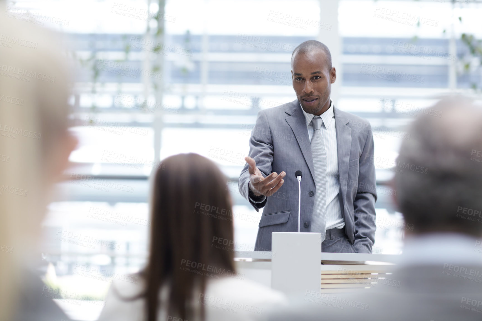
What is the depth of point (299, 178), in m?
3.514
